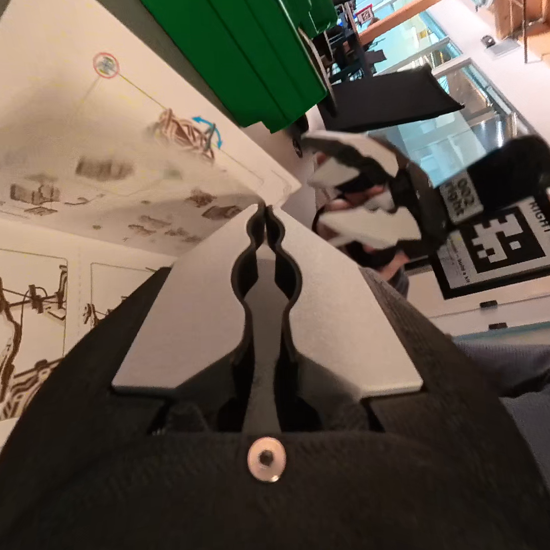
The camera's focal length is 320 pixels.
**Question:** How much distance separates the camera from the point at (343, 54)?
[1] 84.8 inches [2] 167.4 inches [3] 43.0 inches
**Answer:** 2

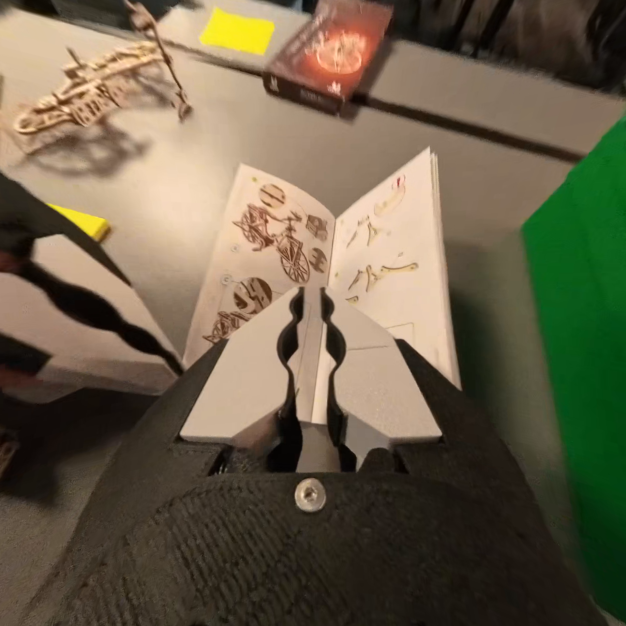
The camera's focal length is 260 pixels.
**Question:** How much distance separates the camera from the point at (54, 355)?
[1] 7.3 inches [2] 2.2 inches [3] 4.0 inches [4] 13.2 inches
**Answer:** 3

